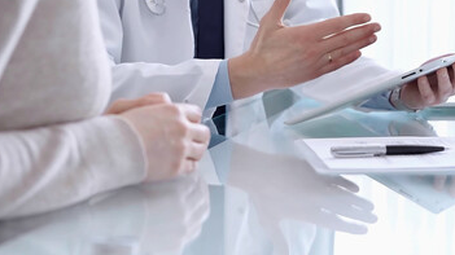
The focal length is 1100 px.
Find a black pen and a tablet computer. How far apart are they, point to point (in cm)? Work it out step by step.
Black pen: pixel (383, 150), depth ≈ 119.4 cm
Tablet computer: pixel (379, 87), depth ≈ 140.3 cm
Offset in the image plane ≈ 7.4 cm
Depth offset = 140.3 − 119.4 = 20.9 cm
Total distance = √(offset in the image plane² + depth offset²) = √(7.4² + 20.9²) = 22.2 cm
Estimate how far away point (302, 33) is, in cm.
153.5
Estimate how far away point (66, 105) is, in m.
1.002
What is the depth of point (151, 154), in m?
1.047
